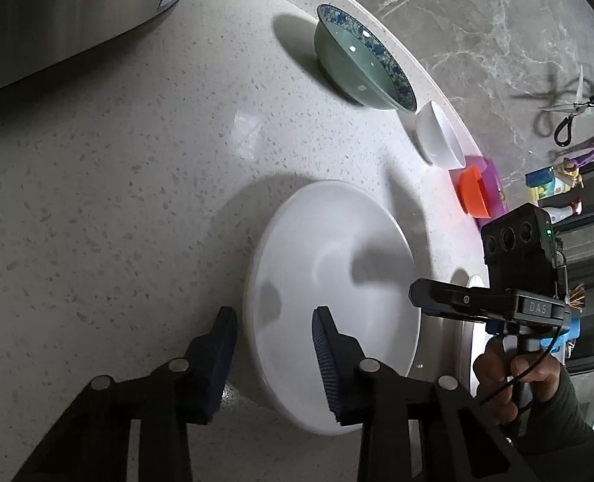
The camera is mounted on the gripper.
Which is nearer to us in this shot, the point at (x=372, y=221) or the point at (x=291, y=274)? The point at (x=291, y=274).
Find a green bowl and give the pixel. (x=363, y=75)
